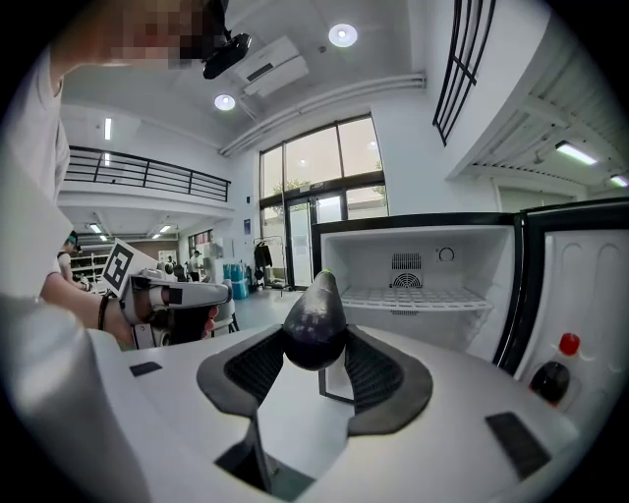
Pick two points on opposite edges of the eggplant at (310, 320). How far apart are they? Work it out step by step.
Physical size ~ 4.0 cm
Endpoints: (284, 323), (345, 317)
Apparent size = sqrt((345 - 284)**2 + (323 - 317)**2) = 61 px
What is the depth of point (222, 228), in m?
4.506
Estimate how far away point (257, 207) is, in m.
4.094
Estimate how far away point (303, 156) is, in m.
3.595
